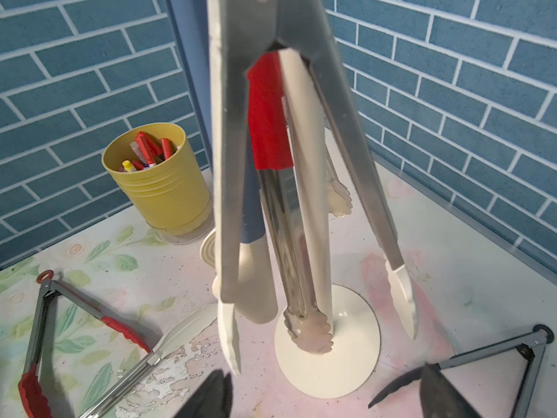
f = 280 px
find the forward offset of the yellow cup from the fingertips along the tool axis
Answer:
about 0.321 m
By how much, and which way, is the yellow cup off to the side of the gripper?
Answer:
0.220 m left
